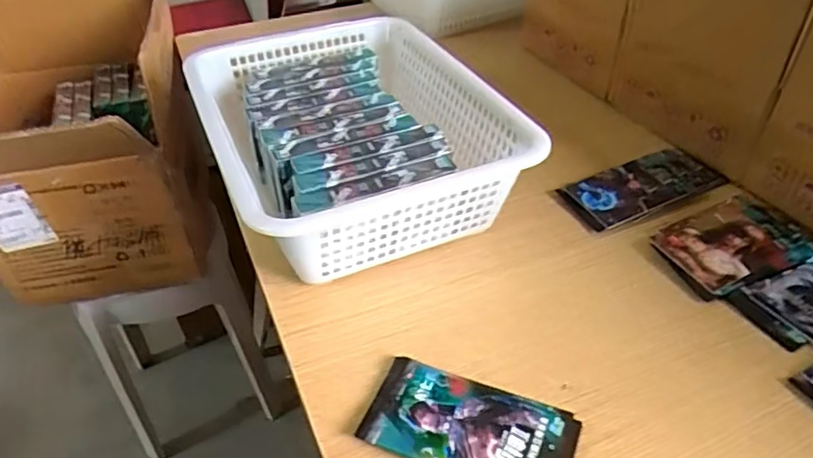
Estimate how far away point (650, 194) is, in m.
0.59
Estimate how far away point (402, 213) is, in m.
0.55
